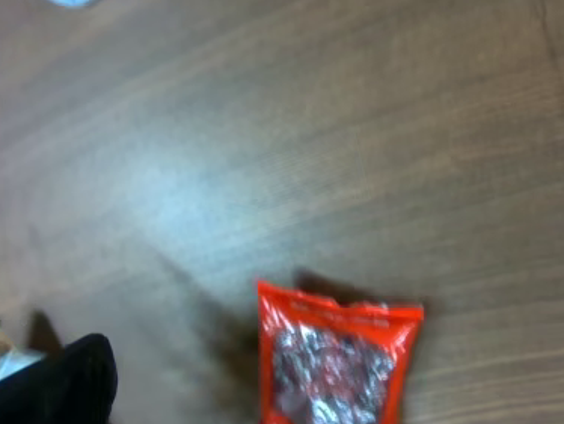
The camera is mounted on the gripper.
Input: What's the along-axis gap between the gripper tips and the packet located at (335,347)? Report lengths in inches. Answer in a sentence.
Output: Only counting the approach direction, the packet located at (335,347) is forward of the fingertip plane by 6.6 inches.
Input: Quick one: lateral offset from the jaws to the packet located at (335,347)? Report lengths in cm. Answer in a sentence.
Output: To line the gripper up with the packet located at (335,347), it needs to move 1.0 centimeters to the left.
